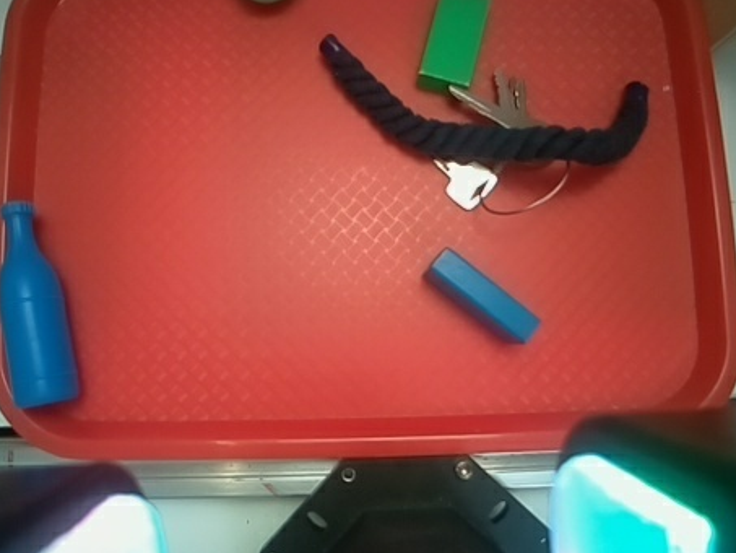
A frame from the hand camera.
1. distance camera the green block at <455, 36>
31.4cm, roughly.
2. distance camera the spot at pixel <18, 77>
30.4cm, roughly.
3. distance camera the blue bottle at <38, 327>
27.0cm, roughly.
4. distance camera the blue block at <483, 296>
28.8cm, roughly.
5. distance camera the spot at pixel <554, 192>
31.1cm, roughly.
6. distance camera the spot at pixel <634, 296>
30.6cm, roughly.
